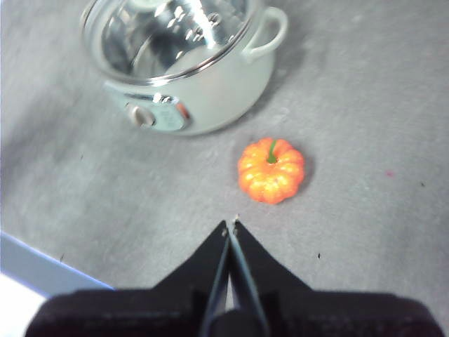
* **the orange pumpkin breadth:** 3.1 inches
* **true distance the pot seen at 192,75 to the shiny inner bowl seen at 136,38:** 8.0 inches
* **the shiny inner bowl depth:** 19.7 inches
